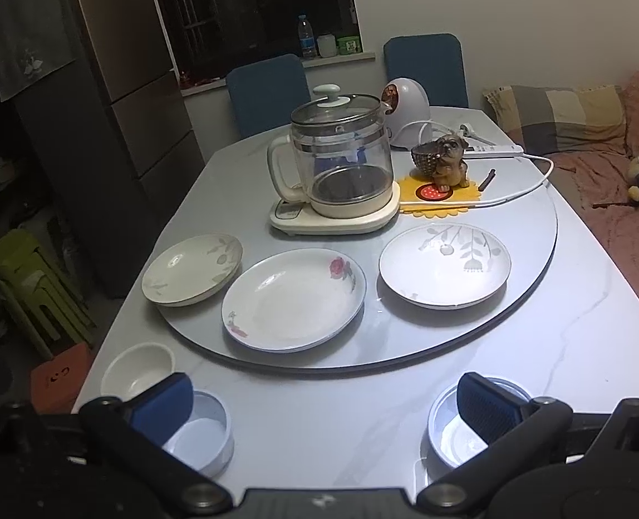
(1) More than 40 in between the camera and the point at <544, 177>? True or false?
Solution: False.
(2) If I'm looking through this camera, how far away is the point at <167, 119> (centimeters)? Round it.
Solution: Roughly 174 cm.
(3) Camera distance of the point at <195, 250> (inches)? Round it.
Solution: Estimated at 28 in.
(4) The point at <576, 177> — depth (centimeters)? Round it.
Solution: The depth is 139 cm.
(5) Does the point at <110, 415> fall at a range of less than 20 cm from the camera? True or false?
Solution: True.
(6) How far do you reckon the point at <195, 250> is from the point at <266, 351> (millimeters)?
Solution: The distance is about 322 mm.
